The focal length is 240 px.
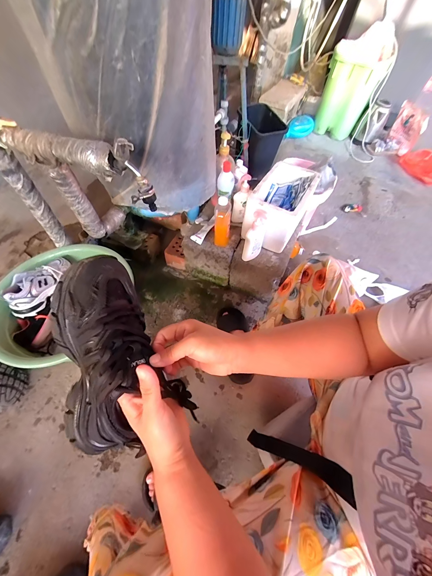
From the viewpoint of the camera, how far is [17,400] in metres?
0.73

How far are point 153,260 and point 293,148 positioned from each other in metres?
1.20

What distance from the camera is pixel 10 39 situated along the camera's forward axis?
939mm

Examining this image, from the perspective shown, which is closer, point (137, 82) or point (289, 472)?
point (289, 472)

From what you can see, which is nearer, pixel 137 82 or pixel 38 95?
pixel 137 82

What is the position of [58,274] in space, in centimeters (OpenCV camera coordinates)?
(-55.8, -4.7, 84.0)

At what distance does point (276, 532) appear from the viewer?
0.29 m

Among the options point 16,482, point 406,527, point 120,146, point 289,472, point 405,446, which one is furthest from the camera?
point 16,482

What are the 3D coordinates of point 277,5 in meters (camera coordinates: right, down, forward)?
(0.361, -1.656, 1.387)

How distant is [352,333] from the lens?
314 mm

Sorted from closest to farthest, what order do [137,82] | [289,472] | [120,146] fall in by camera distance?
[289,472], [120,146], [137,82]

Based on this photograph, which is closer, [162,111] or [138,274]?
[162,111]

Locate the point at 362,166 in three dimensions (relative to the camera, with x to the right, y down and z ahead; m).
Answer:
(0.848, -0.702, 1.368)

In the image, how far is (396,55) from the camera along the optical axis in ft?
3.83

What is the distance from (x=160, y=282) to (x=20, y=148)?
0.61 metres

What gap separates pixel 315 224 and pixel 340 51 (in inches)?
36.57

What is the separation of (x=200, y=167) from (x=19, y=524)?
1057mm

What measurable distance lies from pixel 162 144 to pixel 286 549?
80.2 cm

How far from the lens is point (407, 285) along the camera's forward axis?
1.01 metres

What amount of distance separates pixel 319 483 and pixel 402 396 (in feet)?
0.72

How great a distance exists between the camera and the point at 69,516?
0.60 m

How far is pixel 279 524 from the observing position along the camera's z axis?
296mm

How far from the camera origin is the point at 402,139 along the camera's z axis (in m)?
1.36
